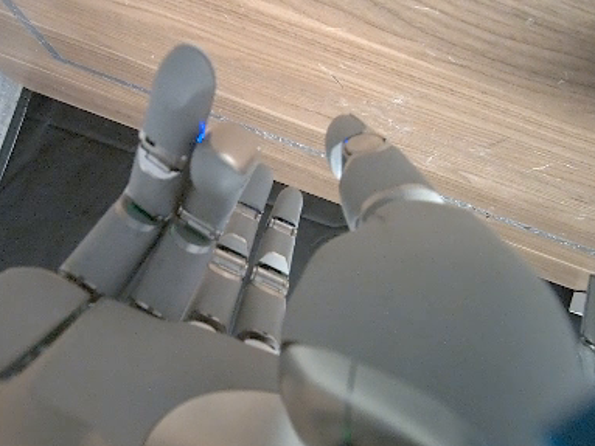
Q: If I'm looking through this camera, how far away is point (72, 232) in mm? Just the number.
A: 677
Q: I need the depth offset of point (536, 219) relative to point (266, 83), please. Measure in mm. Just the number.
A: 156
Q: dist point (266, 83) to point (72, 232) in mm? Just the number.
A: 568
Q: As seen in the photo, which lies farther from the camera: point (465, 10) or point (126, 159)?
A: point (126, 159)
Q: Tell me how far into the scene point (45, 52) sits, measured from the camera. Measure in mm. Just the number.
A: 450
